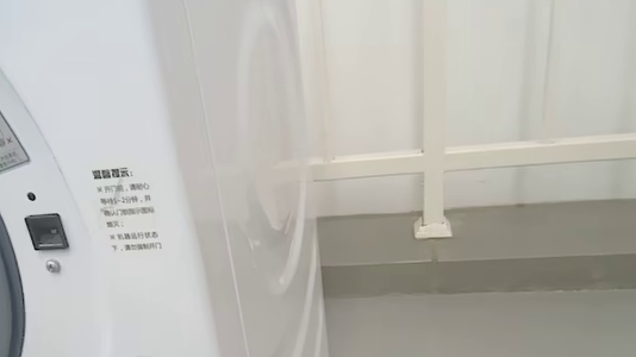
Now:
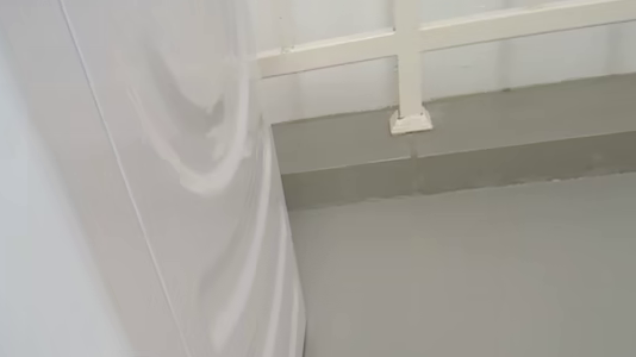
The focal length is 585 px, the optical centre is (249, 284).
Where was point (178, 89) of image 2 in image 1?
[265, 218]
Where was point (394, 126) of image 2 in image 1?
[418, 232]
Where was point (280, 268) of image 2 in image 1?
[317, 352]
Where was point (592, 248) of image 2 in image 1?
[591, 355]
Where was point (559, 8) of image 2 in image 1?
[568, 143]
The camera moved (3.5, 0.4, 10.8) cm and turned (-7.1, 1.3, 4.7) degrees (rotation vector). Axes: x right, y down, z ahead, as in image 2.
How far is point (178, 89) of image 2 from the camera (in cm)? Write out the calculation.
In image 1: (265, 218)
Lens distortion: small
Without the rotation = (265, 218) rotated by (7.1, -1.3, -4.7) degrees = (243, 143)
Disparity in x = 243 − 178 = 65 px
Pixels from centre = 243 − 249 = -6 px
Depth = (focal length × move right − pixels from centre × move ahead) / disparity = (585 × 3.5 − (-6) × 10.8) / 65 = (2047.5 − (-64.8)) / 65 = 2112.3 / 65 = 32.5 cm
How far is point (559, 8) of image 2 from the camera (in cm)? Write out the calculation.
In image 1: (568, 143)
Lens distortion: too large to triangulate
Estimated depth ≈ 85.9 cm
